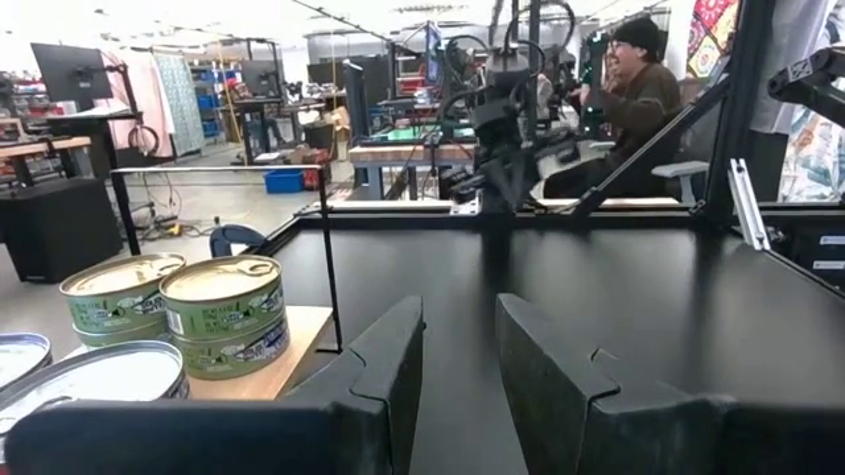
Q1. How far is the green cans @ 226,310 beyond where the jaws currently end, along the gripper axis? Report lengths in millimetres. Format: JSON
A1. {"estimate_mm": 167}

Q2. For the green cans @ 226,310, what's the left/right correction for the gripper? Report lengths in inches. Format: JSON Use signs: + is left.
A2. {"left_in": 5.9}

